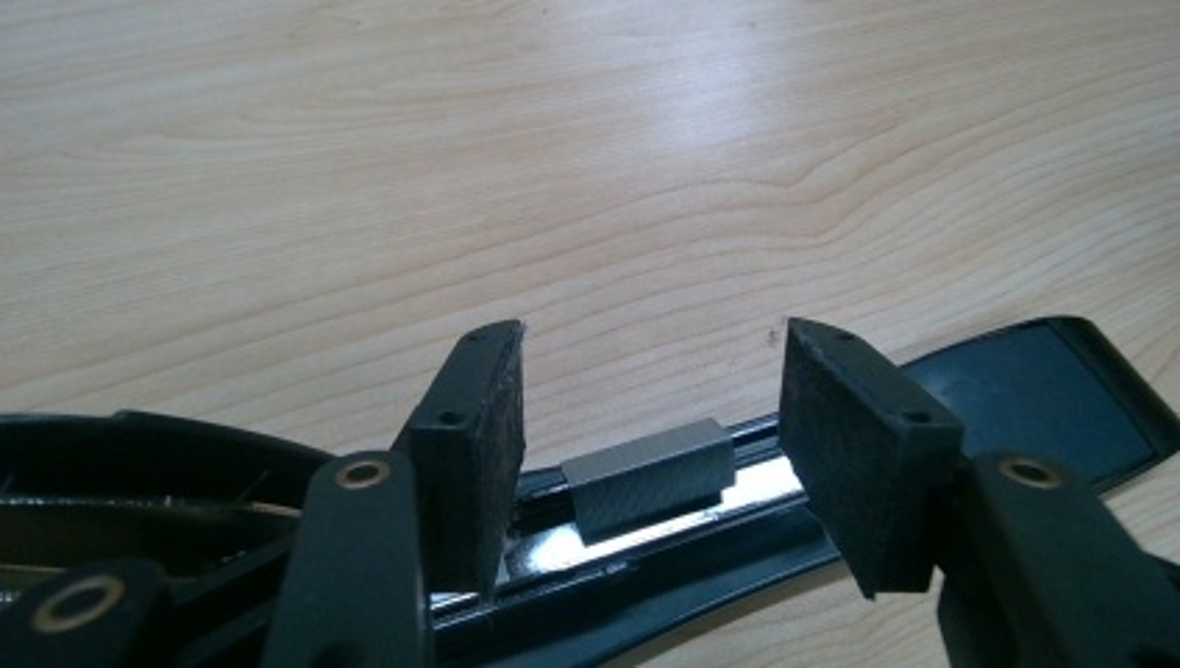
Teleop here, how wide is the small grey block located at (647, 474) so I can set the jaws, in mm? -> 17
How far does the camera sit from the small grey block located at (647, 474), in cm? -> 12.1
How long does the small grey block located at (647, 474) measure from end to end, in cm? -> 3.4
